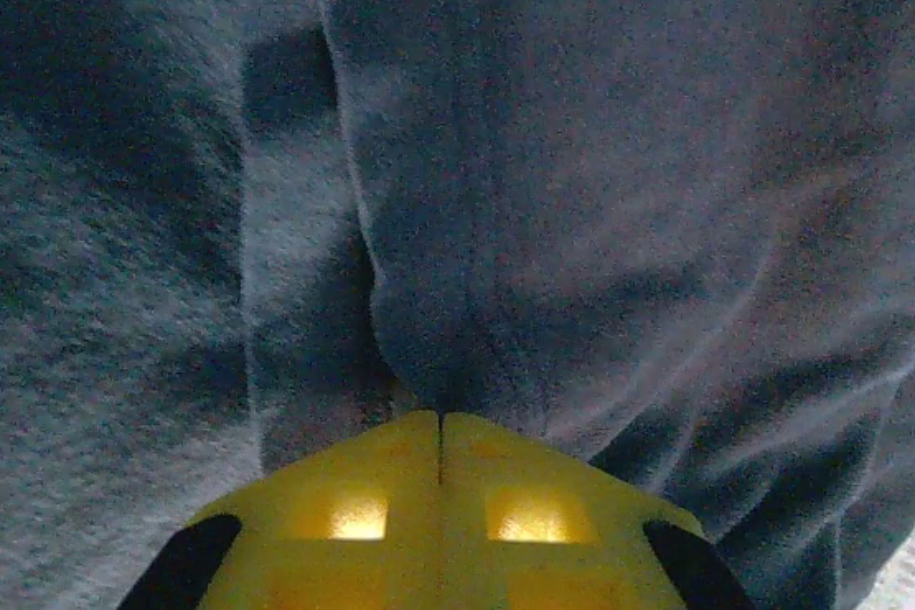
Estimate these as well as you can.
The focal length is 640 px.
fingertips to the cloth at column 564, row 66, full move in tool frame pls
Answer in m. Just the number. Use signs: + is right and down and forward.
0.02, -0.05, 0.03
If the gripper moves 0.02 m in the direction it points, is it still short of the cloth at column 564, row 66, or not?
Yes
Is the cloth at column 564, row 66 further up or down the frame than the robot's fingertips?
Up
